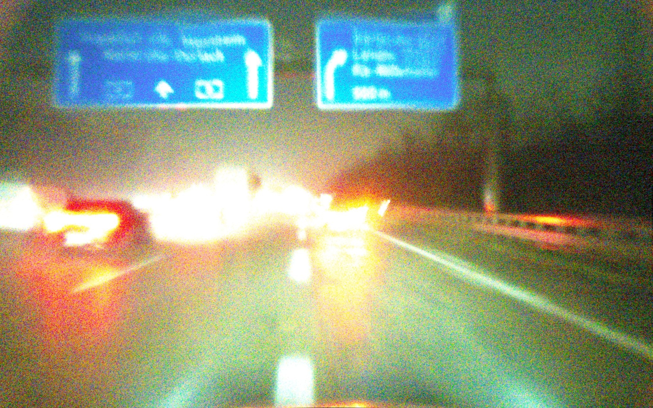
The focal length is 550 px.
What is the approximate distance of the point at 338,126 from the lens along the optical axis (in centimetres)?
2377

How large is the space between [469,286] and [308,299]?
3.43 m

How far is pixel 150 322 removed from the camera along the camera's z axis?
274 inches

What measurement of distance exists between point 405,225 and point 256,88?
858cm

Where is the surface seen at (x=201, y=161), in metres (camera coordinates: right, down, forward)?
(-5.57, -1.59, 23.56)

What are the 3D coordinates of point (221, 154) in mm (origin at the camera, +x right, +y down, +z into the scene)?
(-4741, -1905, 23617)

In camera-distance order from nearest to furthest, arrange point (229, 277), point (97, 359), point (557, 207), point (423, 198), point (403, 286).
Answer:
point (97, 359) → point (403, 286) → point (229, 277) → point (557, 207) → point (423, 198)

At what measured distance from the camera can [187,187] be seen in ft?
77.3

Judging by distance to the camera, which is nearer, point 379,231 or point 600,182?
point 600,182

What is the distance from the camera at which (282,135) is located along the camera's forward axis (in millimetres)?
23778

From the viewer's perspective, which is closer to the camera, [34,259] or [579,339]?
[579,339]

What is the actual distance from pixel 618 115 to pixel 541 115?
9.63 metres

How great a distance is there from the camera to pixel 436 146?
944 inches

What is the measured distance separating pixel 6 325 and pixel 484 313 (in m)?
6.15

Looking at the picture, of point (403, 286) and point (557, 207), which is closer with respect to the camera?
point (403, 286)

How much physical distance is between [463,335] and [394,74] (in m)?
18.5

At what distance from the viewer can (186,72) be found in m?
23.3

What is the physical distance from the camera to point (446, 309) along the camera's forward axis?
309 inches

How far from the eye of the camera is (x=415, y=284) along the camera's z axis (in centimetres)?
1032

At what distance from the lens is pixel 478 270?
13050 millimetres

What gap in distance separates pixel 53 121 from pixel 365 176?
13309 mm

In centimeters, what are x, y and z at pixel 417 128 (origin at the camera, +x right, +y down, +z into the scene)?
(375, -299, 2395)

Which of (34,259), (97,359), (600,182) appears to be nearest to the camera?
(97,359)
